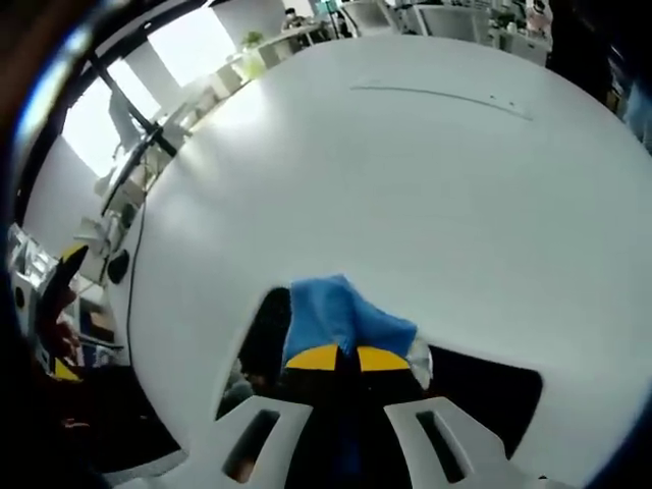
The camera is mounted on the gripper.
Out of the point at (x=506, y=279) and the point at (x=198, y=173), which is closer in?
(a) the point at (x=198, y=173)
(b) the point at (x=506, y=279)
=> b
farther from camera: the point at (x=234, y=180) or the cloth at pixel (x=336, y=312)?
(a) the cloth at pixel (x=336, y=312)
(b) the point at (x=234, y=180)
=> b
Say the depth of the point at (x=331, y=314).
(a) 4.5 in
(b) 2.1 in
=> a
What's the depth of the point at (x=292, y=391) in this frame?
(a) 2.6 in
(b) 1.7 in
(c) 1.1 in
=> a
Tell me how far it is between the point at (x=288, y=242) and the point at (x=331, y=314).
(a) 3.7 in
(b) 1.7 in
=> a
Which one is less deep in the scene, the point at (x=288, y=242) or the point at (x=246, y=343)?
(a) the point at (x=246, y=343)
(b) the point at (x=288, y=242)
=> a
